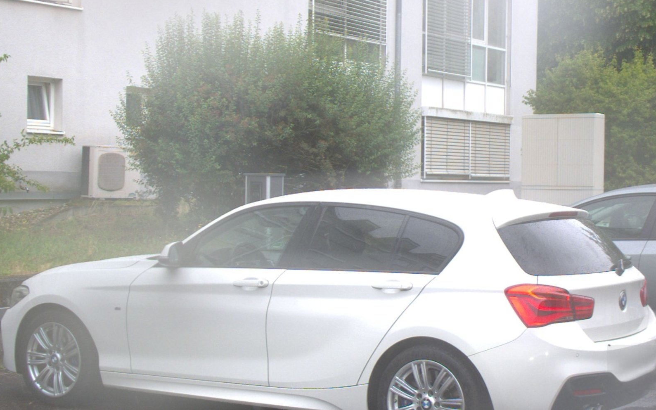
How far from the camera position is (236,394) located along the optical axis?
8.23 metres

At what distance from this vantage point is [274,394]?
26.5ft

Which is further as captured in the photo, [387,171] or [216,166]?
[387,171]

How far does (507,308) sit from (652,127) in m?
19.9

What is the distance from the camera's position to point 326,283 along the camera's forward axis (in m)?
7.89

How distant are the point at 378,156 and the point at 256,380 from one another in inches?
325

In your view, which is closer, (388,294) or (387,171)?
(388,294)

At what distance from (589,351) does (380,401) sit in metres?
1.20

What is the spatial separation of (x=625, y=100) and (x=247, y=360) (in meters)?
19.3

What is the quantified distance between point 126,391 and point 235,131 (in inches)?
265

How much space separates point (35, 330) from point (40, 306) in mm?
362

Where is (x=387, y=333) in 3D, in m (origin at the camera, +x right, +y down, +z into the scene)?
(0.32, 0.69, 7.63)

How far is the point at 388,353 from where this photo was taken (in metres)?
7.60

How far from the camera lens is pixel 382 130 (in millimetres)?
16055

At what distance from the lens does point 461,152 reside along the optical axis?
2934cm

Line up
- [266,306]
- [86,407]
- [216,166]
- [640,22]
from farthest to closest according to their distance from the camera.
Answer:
1. [640,22]
2. [216,166]
3. [86,407]
4. [266,306]

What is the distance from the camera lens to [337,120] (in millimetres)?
15695

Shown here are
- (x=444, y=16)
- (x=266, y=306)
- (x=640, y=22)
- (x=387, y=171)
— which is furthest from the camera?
(x=640, y=22)

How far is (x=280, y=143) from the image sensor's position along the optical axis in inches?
606

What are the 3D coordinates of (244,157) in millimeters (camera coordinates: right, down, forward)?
(-917, -513, 15476)

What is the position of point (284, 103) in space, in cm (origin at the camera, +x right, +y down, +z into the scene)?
(-47, -109, 1542)

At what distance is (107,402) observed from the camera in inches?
359

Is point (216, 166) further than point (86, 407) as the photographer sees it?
Yes
